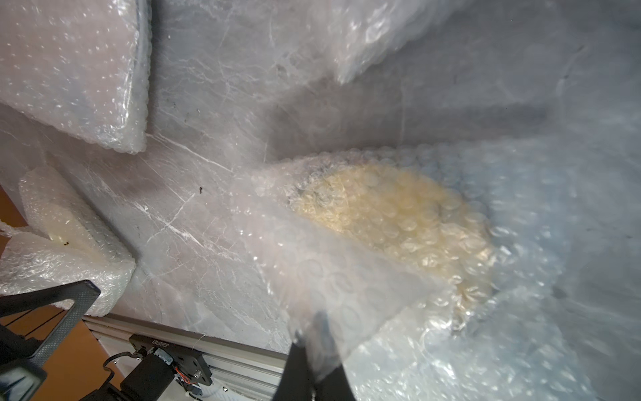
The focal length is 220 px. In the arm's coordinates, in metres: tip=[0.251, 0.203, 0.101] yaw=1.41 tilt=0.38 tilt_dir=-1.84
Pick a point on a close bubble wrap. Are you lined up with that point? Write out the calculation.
Close bubble wrap: at (67, 248)
Going straight down, the gripper lands at: (355, 232)
Error right in the image ≈ -0.356 m
Error up in the image ≈ -0.092 m
Image right, in the arm's axes = (cos(yaw), sin(yaw)) = (cos(1.41), sin(1.41)) = (0.160, 0.987)
Image up, in the arm's axes = (-sin(yaw), cos(yaw)) = (-0.987, 0.160)
Move = error right * image right + error up * image up = -0.356 * (0.160, 0.987) + (-0.092) * (-0.987, 0.160) = (0.034, -0.366) m
Goal = tip + move = (0.251, 0.203) + (0.034, -0.366) = (0.285, -0.163) m
Length of the move = sqrt(0.034^2 + (-0.366)^2) = 0.368 m
Lined up (within 0.02 m)? 0.368 >= 0.02, so no
